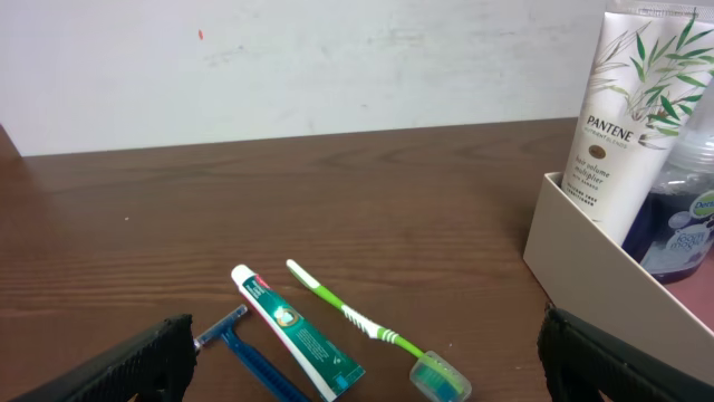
What depth does the camera see the bottle near <671, 236> at in cm? A rough figure will do. Answer in a sentence. Its depth is about 27 cm.
How much reach is still needed along the approach axis to get level with the Pantene tube near <653, 63> in cm? A rough figure will do. Tell me briefly. 14 cm in the pointing direction.
how much sideways and how much vertical for the gripper to target the green toothbrush near <440, 381>
Report lengths in cm. A rough figure will do. Answer in a sentence. The move is 5 cm to the right and 14 cm down.
What forward advance puts the fingertips level with the teal toothpaste tube near <333, 372> in cm? A rough figure will do. Tell me briefly. The teal toothpaste tube near <333, 372>: 10 cm.
What is the lateral distance, with direction, from the gripper tips to the bottle near <671, 236> in cm? A rough figure will do. Tell me briefly. Close to 23 cm to the right.
how much do we translate the arm in the plane normal to the approach direction to target the Pantene tube near <653, 63>
Report lengths in cm. A rough figure will do. Answer in a sentence. Shift 16 cm to the right and 5 cm up.
What planar move lines the claw up with the teal toothpaste tube near <333, 372>, no forward motion in cm? A rough figure will do. Answer in a sentence. Adjust 2 cm to the left and 14 cm down.
Along the approach direction, how far must the gripper still advance to reach the green toothbrush near <440, 381> in cm? A rough figure will do. Tell me briefly. Approx. 9 cm.
